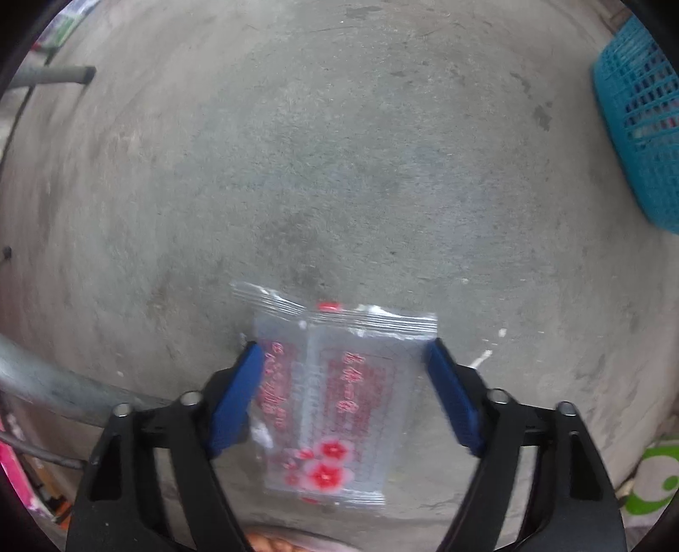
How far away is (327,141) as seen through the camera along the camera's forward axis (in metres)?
0.130

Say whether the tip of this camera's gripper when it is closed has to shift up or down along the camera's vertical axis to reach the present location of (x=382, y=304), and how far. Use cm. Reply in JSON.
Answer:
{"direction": "up", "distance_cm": 2.3}

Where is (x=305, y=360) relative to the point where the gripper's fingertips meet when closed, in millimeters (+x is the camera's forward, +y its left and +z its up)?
(8, 24, -9)

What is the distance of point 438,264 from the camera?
5.39 inches

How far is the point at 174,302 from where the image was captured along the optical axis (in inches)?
5.46

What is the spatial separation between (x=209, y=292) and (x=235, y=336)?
3.0 cm

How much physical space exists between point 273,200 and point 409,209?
0.074m

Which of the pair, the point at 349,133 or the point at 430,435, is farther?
the point at 430,435

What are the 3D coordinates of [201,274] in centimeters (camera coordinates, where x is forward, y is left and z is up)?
(13.7, 8.6, 0.2)

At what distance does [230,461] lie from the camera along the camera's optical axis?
5.92 inches

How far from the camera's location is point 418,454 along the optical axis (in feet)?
0.507

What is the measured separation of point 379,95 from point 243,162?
0.295 ft

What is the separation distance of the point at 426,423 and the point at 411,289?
9.4cm

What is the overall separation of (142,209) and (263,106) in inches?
4.16

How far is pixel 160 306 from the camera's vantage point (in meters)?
0.139

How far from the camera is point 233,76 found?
124mm

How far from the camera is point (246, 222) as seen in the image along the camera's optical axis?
134 millimetres

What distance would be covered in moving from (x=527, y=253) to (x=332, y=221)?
125 millimetres

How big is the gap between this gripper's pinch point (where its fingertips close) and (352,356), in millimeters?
11

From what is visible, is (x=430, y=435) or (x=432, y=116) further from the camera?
(x=430, y=435)

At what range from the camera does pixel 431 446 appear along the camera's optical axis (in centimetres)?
15.4

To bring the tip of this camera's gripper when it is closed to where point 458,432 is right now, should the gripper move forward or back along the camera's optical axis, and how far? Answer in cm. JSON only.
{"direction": "back", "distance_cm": 5.7}

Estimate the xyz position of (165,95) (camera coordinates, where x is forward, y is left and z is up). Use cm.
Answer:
(12.4, 13.9, 14.0)

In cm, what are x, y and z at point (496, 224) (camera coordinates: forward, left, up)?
(13.5, -9.0, 3.2)
